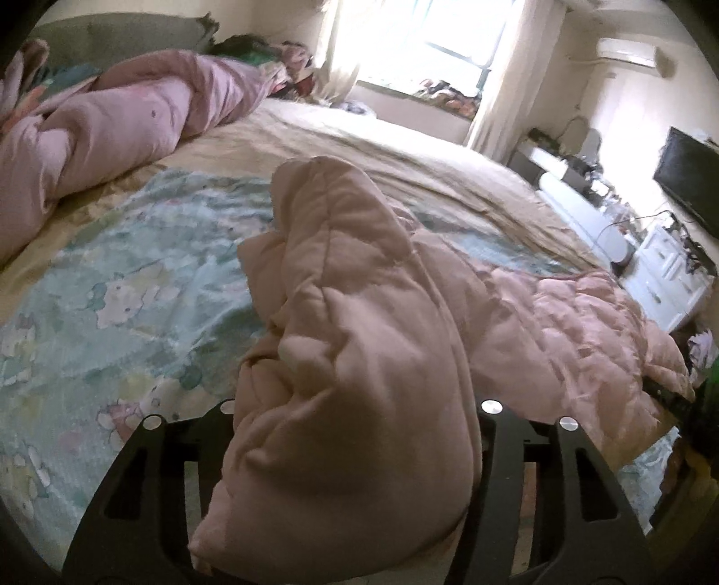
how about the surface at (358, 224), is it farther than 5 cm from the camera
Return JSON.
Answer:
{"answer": true}
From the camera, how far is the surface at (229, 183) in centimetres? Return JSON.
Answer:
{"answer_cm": 46.7}
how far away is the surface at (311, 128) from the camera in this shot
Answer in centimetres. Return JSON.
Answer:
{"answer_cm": 90.9}
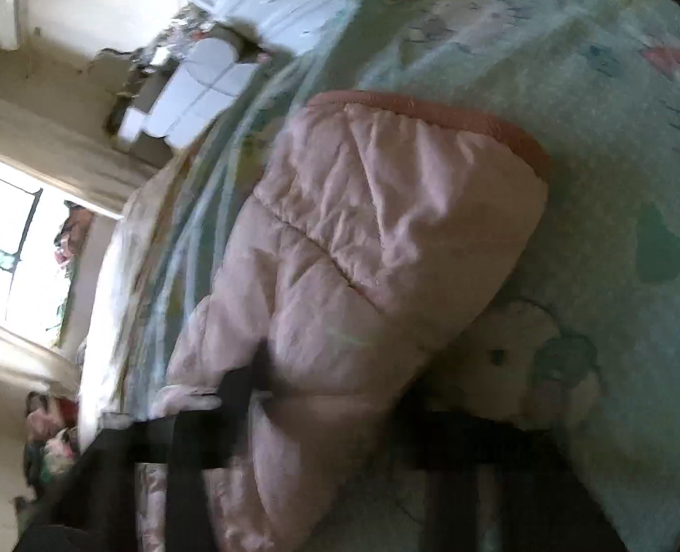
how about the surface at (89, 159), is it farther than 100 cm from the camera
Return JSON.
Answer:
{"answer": true}
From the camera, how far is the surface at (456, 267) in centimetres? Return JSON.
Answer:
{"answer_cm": 7.7}
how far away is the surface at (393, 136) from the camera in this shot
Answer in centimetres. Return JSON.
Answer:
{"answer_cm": 9.5}
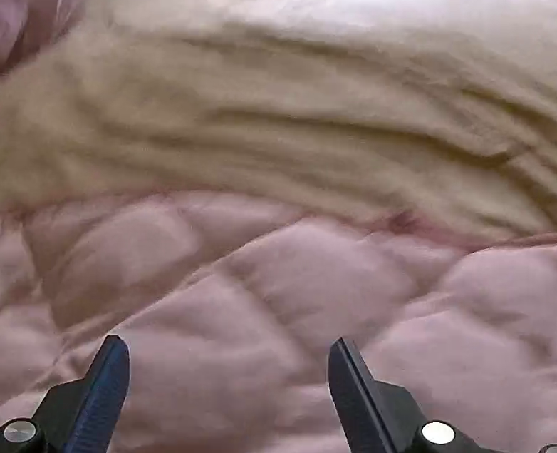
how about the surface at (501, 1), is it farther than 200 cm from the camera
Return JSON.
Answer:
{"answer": false}
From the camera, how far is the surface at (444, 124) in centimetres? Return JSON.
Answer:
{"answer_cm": 43.3}
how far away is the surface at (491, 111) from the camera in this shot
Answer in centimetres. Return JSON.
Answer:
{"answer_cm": 45.0}
